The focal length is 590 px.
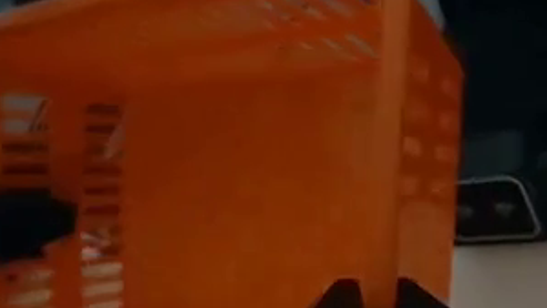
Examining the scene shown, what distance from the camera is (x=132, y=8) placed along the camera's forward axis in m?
0.14

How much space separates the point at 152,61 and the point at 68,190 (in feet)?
0.19

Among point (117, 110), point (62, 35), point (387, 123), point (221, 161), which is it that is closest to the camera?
point (387, 123)

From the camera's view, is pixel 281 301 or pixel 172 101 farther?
pixel 172 101

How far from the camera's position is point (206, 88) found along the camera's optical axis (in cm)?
19.4

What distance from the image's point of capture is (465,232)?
0.28 meters

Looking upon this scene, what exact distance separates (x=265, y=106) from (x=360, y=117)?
3.3cm

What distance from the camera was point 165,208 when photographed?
0.661 feet

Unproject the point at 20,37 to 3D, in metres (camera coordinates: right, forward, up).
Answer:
(-0.069, 0.173, 0.032)

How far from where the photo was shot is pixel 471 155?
0.829 ft

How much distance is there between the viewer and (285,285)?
17.2cm

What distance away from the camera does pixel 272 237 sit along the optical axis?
0.579 ft

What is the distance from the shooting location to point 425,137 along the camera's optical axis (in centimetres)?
12.0

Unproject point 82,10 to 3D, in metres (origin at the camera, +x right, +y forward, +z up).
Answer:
(-0.046, 0.151, 0.034)

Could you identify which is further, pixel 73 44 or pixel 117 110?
pixel 117 110

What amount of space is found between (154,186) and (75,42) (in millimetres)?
55

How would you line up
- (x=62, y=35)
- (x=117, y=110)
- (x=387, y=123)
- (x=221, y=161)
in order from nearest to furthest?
(x=387, y=123) < (x=62, y=35) < (x=221, y=161) < (x=117, y=110)

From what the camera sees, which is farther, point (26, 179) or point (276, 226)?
point (26, 179)

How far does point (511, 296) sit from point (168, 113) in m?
0.17

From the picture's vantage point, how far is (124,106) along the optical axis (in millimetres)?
214

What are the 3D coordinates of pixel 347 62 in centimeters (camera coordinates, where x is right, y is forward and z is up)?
(2.0, 16.1, 2.4)

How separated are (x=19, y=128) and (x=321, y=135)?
0.10m

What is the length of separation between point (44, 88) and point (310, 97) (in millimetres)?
89
